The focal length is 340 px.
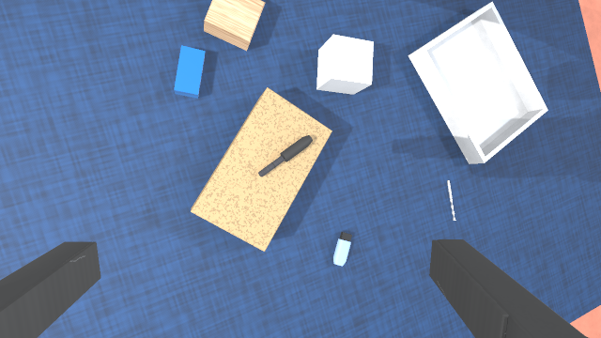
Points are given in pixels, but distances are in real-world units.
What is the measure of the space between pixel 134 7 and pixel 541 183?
1.929 ft

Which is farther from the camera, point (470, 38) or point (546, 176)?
point (546, 176)

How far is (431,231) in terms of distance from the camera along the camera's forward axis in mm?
458

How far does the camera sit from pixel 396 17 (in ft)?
1.48

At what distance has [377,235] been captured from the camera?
43.5cm

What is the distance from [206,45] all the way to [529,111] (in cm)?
46.1

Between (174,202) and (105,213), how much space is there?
0.216 ft

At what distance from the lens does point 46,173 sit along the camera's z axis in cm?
33.4

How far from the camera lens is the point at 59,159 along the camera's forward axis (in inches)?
13.30

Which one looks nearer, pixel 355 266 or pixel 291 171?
pixel 291 171

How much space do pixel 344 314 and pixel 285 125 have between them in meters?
0.24

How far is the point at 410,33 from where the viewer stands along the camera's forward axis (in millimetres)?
458

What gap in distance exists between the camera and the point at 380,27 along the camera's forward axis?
445 millimetres

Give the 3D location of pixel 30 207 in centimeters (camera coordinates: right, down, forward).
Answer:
(-25.8, 3.7, 33.0)

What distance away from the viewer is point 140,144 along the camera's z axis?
0.36 meters

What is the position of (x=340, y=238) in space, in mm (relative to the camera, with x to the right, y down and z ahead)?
(48, 83, 415)
